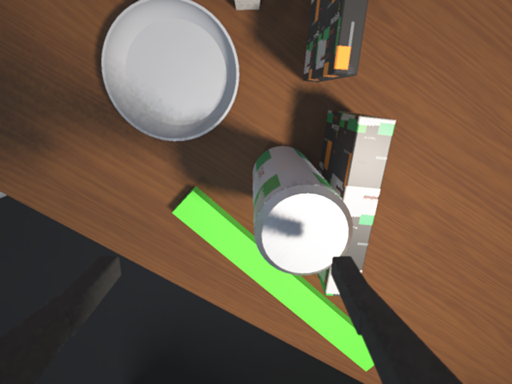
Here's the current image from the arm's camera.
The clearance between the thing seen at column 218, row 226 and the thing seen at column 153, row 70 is 5 centimetres.
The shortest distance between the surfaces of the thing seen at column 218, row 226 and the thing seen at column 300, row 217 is 4 centimetres.
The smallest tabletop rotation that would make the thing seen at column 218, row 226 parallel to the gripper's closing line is 43°.
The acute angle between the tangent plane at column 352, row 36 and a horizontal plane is 0°.
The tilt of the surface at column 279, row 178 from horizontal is 90°.
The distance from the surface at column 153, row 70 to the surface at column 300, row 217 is 19 centimetres.
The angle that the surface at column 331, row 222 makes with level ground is 0°.
